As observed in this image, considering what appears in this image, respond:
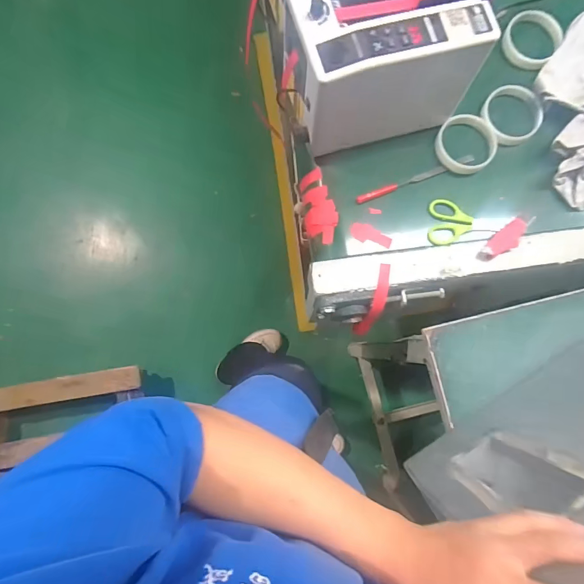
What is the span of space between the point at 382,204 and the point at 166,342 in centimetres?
122.4

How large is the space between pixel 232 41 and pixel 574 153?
4.260 ft

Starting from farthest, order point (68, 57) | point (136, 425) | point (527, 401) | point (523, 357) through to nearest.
point (68, 57) → point (523, 357) → point (527, 401) → point (136, 425)

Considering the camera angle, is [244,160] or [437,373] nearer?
[437,373]

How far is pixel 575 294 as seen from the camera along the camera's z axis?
0.526 meters

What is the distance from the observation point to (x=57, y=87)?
5.126ft

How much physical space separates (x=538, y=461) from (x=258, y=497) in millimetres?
256

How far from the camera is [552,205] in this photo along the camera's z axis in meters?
0.525

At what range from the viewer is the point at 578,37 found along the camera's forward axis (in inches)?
21.49

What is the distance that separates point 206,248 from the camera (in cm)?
169.7

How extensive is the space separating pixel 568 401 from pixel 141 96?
1.659 meters

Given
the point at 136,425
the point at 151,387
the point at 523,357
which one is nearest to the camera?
the point at 136,425

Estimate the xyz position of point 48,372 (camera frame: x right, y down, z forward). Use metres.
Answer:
(-0.853, 0.290, 1.367)

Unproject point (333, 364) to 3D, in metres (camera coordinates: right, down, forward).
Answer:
(0.139, 0.241, 1.226)

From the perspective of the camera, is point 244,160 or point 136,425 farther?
point 244,160

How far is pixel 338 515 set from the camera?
0.257 meters

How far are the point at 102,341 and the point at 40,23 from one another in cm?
114.7

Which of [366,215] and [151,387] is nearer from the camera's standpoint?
[366,215]

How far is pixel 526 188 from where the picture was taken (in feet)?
1.726

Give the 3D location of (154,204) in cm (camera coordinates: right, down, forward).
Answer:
(-57.2, -35.8, 165.5)

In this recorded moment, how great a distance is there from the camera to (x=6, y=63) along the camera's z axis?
4.915 feet

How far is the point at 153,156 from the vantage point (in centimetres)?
161.5

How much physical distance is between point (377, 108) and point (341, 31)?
0.355ft
